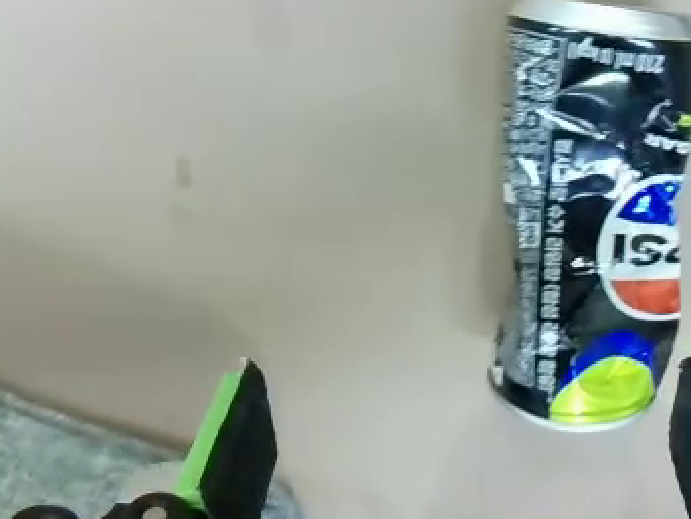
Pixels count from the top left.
I need the width of the dark blue soda can at (595, 213).
=> about 0.044 m
What depth would a depth sensor at the camera report for the dark blue soda can at (595, 213)?
=> about 0.171 m
